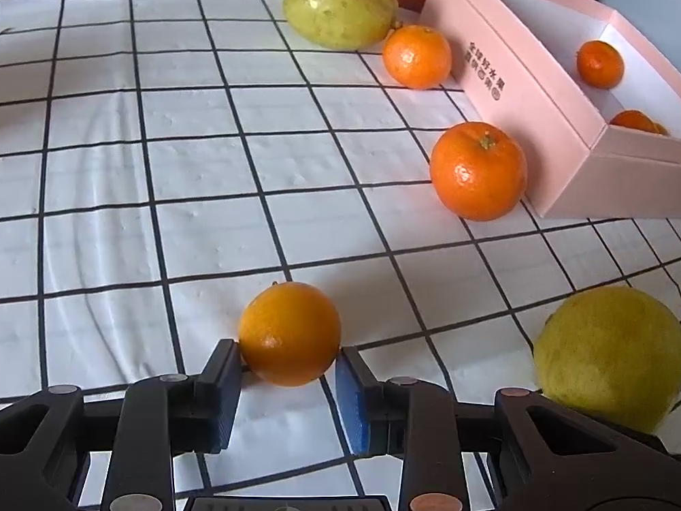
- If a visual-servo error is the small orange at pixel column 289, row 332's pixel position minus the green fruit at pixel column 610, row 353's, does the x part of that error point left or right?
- Left
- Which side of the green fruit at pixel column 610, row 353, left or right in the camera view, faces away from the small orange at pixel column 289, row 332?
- Right
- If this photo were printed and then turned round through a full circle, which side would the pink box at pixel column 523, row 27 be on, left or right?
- Right
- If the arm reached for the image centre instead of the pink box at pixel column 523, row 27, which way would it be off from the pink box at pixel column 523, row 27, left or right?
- Left
